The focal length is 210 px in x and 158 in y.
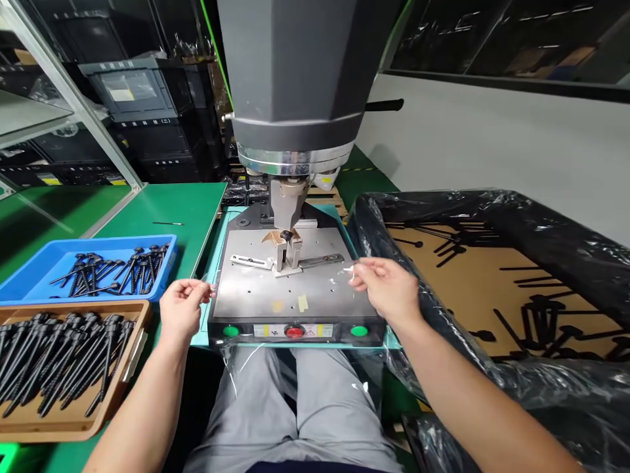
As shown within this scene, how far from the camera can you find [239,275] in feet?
1.683

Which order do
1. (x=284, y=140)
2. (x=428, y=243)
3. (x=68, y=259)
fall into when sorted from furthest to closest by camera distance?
(x=428, y=243), (x=68, y=259), (x=284, y=140)

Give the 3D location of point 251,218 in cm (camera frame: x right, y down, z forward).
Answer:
(-23.0, -8.9, 70.8)

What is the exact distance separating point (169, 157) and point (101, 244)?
97.4cm

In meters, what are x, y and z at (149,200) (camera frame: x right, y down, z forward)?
(-0.722, -0.215, 0.747)

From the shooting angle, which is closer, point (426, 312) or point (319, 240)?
point (426, 312)

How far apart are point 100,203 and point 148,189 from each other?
18.20 inches

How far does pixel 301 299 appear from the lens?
492mm

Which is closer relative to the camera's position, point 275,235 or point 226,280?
point 275,235

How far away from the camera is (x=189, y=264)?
515 mm

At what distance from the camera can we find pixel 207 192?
31.55 inches

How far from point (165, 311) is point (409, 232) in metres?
0.794

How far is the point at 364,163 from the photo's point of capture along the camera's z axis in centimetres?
285.7

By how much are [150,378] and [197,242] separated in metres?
0.441

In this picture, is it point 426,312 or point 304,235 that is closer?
point 426,312

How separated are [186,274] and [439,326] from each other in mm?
556

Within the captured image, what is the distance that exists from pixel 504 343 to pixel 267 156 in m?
0.695

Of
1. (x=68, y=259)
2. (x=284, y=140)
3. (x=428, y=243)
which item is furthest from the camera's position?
(x=428, y=243)

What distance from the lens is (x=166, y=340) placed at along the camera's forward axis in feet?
0.845

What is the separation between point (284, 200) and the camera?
324mm

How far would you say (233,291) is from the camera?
47.5 cm

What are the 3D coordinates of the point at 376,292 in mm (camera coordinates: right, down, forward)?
(88, 114, 352)

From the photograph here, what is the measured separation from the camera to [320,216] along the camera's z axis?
2.491ft
